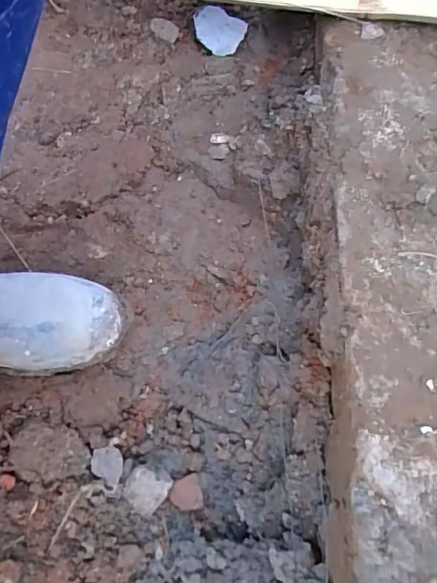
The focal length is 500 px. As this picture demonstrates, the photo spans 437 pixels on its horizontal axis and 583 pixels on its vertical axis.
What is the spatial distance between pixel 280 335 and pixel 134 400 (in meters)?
0.164

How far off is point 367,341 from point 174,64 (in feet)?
1.523

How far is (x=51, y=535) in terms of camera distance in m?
0.462

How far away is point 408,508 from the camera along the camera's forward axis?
377 millimetres

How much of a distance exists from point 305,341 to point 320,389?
0.045 metres

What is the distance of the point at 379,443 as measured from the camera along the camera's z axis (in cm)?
39.0

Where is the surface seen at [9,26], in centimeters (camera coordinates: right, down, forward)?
(-9.9, -12.5, 21.2)

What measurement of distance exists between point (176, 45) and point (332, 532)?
0.601 m

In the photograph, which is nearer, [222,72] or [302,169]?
[302,169]

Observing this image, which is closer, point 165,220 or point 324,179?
point 324,179

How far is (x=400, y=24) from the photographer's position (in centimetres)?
54.1

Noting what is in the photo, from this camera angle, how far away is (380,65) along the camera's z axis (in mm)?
523

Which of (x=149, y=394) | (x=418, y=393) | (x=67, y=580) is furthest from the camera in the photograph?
(x=149, y=394)

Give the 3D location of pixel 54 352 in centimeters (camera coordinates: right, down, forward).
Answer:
(-15.8, 5.3, 47.6)

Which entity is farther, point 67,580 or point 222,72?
point 222,72

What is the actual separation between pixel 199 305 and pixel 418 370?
230mm

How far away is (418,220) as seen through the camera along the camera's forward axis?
1.479 ft

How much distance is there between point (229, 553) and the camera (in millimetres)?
460

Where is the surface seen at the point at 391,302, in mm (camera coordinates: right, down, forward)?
(137, 3, 425)

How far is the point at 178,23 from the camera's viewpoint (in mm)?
676

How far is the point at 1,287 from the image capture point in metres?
0.488

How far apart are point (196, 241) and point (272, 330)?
0.422 ft

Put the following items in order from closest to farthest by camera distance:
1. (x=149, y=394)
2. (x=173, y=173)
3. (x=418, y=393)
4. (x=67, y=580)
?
(x=418, y=393) → (x=67, y=580) → (x=149, y=394) → (x=173, y=173)
